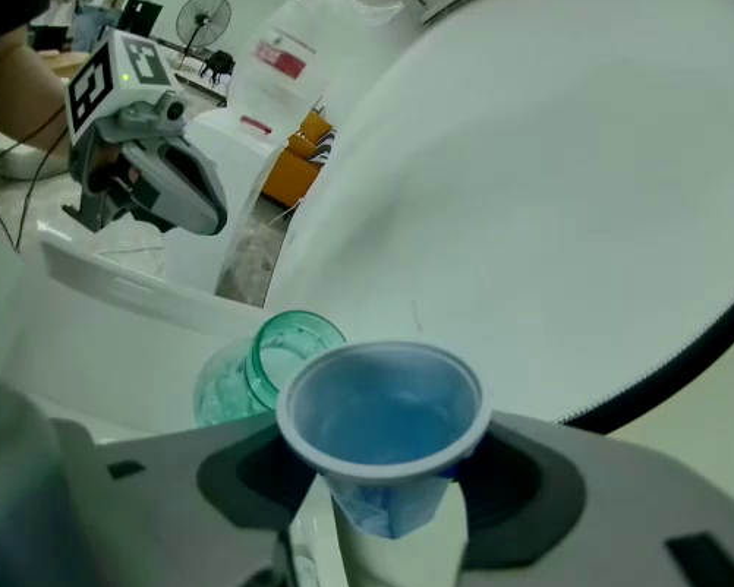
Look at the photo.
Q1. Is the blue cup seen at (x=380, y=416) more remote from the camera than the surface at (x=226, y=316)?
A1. No.

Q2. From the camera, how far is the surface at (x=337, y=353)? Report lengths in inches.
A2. I'd say 3.9 in.

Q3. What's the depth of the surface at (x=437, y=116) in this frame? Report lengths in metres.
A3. 0.378 m, roughly.

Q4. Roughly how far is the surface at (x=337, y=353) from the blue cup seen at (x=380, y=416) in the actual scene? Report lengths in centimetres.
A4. It's about 4.0 cm.

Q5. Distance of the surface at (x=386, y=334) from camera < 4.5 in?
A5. No.

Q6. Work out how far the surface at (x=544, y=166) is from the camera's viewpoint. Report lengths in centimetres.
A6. That's 15.5 cm.

